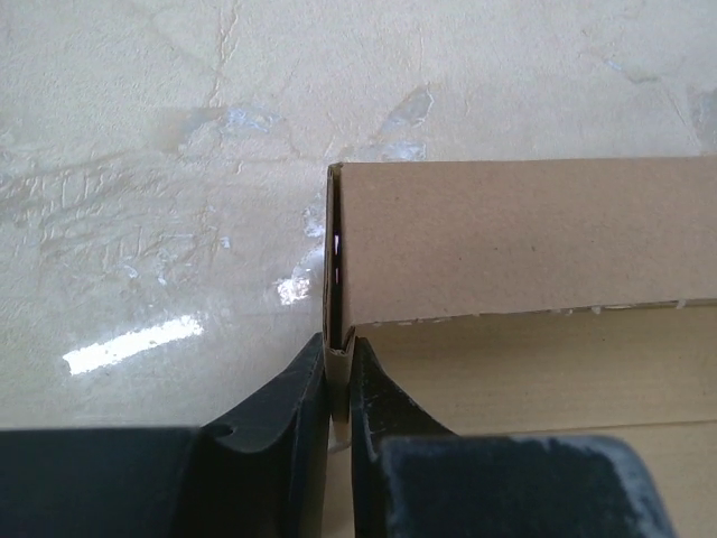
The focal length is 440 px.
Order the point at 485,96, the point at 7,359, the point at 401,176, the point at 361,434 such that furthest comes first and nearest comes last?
the point at 485,96 → the point at 7,359 → the point at 401,176 → the point at 361,434

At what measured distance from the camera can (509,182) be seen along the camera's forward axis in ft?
0.35

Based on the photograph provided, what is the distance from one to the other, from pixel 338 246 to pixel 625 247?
0.06m

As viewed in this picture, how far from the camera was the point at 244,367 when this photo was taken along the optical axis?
182 mm

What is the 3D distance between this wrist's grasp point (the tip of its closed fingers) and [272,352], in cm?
4.8

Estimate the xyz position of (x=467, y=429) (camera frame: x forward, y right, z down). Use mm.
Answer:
(173, 41, 62)

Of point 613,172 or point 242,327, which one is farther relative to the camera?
point 242,327

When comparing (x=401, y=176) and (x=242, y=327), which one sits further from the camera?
(x=242, y=327)

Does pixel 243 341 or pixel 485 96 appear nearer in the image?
pixel 243 341

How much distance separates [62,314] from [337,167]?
0.452ft

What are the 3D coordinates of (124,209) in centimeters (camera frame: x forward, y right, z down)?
(18.4, -10.2, -2.7)

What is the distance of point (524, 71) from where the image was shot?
0.22m

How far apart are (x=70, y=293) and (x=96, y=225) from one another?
2.9 cm

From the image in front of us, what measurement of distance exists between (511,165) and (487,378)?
9.2cm

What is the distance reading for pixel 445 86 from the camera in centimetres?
21.4

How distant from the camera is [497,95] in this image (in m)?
0.22

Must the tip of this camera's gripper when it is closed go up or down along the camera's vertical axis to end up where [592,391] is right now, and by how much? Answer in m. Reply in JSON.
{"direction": "down", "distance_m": 0.023}

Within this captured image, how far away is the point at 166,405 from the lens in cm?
17.5

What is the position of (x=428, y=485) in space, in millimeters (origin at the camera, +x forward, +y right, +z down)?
(31, 4, 15)

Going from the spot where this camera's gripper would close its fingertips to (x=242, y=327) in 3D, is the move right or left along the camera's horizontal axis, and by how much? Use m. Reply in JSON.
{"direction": "left", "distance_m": 0.044}

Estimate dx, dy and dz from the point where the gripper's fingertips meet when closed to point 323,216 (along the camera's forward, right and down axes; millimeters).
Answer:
(47, -11, -49)

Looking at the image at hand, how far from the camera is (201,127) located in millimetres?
193

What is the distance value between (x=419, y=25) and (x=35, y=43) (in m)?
0.17

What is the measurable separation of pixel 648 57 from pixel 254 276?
23.8 centimetres

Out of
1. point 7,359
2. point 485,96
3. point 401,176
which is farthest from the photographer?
point 485,96

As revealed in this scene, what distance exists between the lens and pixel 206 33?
200 mm

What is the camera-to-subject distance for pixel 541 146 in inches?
8.54
